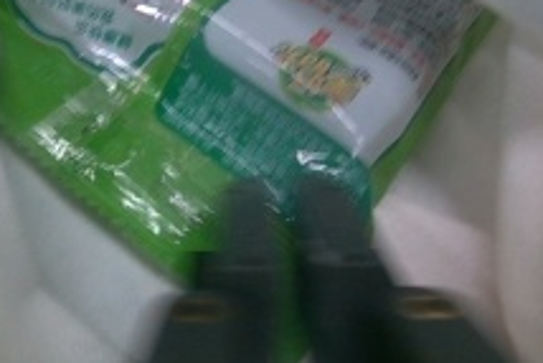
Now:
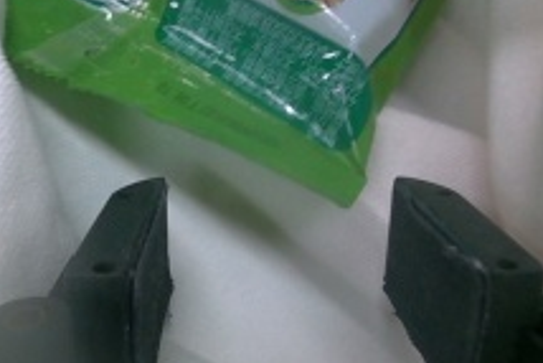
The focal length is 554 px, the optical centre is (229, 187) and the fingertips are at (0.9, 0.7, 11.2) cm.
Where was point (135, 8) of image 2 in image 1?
[135, 79]
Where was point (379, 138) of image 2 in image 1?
[377, 231]
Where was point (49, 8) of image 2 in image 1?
[44, 67]
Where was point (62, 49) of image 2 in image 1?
[55, 114]
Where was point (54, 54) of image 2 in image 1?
[47, 119]
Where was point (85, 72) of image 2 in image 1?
[77, 142]
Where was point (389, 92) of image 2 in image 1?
[389, 184]
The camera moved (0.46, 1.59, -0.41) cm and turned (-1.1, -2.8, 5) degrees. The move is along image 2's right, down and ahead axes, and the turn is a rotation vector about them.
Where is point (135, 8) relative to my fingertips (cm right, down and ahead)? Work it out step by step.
In image 1: (135, 79)
Lens distortion: small
Corrected for the turn = (135, 79) rotated by (1.1, 2.8, -5) degrees = (153, 76)
Shift in y = 76 - 8 = 68 px
Pixels from centre = 76 - 187 = -111 px
Depth = (focal length * move down - pixels from centre * move ahead) / shift = (554 * 1.59 - (-111) * (-0.41)) / 68 = (880.86 - 45.51) / 68 = 835.35 / 68 = 12.3 cm
Right of the camera = (x - centre x) * depth / focal length = (135 - 229) * 12.3 / 554 = -2.1 cm
Down from the camera = (y - centre y) * depth / focal length = (8 - 187) * 12.3 / 554 = -4.0 cm
From the fingertips = (right, down, depth) - fingertips = (-2.1, -4.0, 12.3) - (0.9, 0.7, 11.2) = (-3.0, -4.7, 1.1) cm
Would closing now pinch that exact spot? no
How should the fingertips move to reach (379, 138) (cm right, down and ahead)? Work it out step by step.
In image 1: (377, 231)
Lens distortion: small
Corrected for the turn = (377, 231) rotated by (1.1, 2.8, -5) degrees = (409, 206)
Shift in y = 206 - 138 = 68 px
Pixels from centre = 206 - 187 = 19 px
Depth = (focal length * move down - pixels from centre * move ahead) / shift = (554 * 1.59 - 19 * (-0.41)) / 68 = (880.86 - (-7.79)) / 68 = 888.65 / 68 = 13.1 cm
Right of the camera = (x - centre x) * depth / focal length = (379 - 229) * 13.1 / 554 = 3.5 cm
Down from the camera = (y - centre y) * depth / focal length = (138 - 187) * 13.1 / 554 = -1.2 cm
From the fingertips = (right, down, depth) - fingertips = (3.5, -1.2, 13.1) - (0.9, 0.7, 11.2) = (2.6, -1.9, 1.9) cm
Would closing now pinch that exact spot? no
